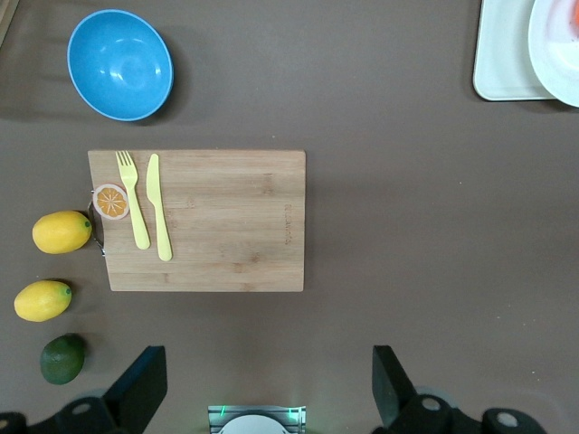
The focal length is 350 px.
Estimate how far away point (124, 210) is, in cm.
54.8
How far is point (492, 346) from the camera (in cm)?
65.2
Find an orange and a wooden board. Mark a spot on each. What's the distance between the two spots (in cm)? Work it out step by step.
Orange: at (109, 198), depth ≈ 54.2 cm
Wooden board: at (233, 203), depth ≈ 55.3 cm
Offset across the image ≈ 19.2 cm
Depth offset = 55.3 − 54.2 = 1.1 cm
Distance = √(offset across the image² + depth offset²) = √(19.2² + 1.1²) = 19.2 cm
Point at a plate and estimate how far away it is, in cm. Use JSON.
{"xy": [554, 31], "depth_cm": 49.5}
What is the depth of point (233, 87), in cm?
51.3
